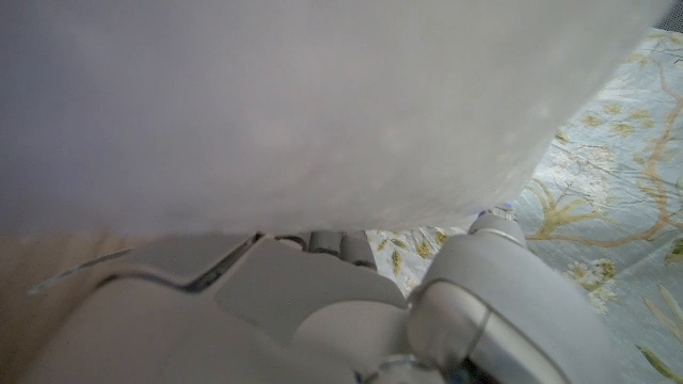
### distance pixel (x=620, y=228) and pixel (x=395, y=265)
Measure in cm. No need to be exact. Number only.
37

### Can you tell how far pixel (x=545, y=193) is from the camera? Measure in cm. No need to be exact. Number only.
44

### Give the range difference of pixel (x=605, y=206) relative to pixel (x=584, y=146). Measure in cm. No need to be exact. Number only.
-7

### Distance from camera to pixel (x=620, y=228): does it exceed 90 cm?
No

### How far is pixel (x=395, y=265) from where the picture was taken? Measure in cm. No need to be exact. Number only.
51

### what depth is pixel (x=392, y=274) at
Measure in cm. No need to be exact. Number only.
50

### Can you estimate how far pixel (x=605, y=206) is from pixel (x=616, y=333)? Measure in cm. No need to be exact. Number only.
18

